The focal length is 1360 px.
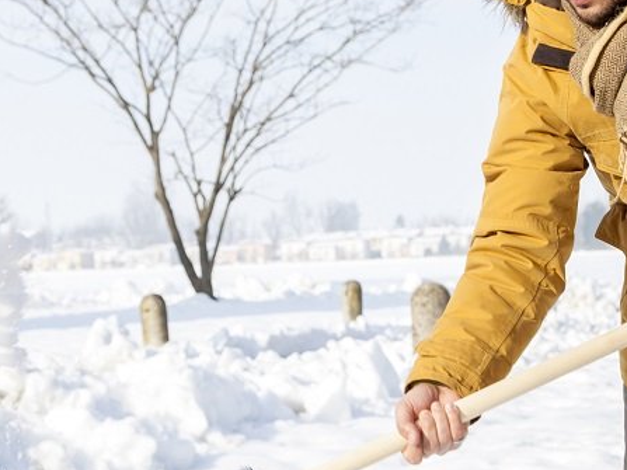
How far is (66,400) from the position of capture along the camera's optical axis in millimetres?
6500

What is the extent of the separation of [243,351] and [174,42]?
11.3m

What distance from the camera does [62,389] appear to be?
261 inches

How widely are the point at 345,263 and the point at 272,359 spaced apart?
36.2 m

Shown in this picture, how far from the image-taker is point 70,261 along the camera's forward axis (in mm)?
50964

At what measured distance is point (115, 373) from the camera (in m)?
7.18

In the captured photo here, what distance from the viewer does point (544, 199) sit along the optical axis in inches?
94.8

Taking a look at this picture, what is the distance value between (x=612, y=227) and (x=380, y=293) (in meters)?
17.8

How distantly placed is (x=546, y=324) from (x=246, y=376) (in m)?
5.59

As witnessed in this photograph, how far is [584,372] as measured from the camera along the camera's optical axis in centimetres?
971

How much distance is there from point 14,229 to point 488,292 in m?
6.42

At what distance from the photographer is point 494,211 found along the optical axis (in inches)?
96.3

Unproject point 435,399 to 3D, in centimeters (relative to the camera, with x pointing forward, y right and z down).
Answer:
(229, 21, 28)

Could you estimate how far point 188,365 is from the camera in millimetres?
7105

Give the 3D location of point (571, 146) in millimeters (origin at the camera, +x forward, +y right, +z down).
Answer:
(2422, 460, -157)

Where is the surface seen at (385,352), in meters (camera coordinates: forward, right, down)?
(8.70, 0.46, 0.76)

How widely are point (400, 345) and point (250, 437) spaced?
2743 mm

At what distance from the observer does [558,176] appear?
2425 mm
